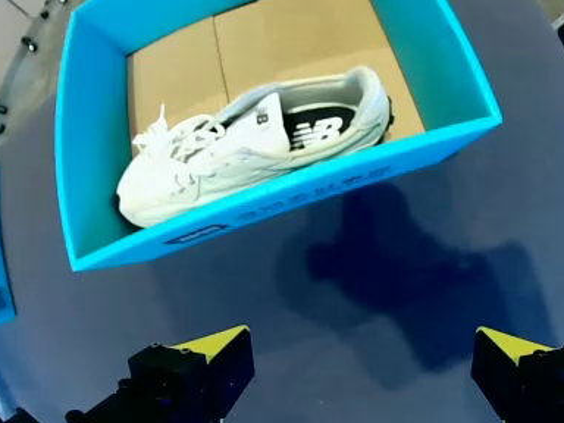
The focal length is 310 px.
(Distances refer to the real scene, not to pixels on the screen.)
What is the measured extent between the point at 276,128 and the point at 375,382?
297 mm

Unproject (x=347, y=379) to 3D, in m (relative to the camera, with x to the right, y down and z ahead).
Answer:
(0.067, 0.197, 0.318)

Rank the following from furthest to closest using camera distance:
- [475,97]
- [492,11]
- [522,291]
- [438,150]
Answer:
[492,11]
[522,291]
[438,150]
[475,97]

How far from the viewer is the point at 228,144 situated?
9.82 inches

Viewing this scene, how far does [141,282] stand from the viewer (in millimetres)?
363

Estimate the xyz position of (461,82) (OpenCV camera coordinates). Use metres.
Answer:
(0.143, -0.111, 0.210)

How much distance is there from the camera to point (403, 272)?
1.041 ft

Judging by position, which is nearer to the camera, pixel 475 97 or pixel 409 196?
pixel 475 97

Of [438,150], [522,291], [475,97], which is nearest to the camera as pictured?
[475,97]

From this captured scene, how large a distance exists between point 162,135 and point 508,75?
1.423ft

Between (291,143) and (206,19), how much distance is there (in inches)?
9.76

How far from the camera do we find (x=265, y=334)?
33.6 cm

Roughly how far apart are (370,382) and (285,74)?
38.0 centimetres

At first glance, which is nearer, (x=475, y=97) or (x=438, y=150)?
(x=475, y=97)

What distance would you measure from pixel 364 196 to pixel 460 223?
117 millimetres

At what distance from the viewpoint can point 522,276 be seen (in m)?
0.293

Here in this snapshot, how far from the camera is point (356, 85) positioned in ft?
0.773

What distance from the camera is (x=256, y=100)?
9.93 inches

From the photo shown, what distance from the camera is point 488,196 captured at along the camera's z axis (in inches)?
12.07

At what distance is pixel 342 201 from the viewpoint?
13.06 inches

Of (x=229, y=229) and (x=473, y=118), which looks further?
(x=229, y=229)

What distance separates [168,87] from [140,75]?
0.060 m

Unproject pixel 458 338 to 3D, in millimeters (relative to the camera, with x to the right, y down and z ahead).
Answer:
(203, 154, 301)
